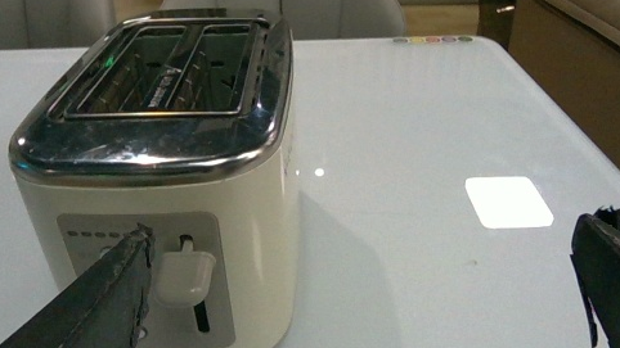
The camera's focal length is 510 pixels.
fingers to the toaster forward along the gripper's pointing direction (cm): 12
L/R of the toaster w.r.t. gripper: left
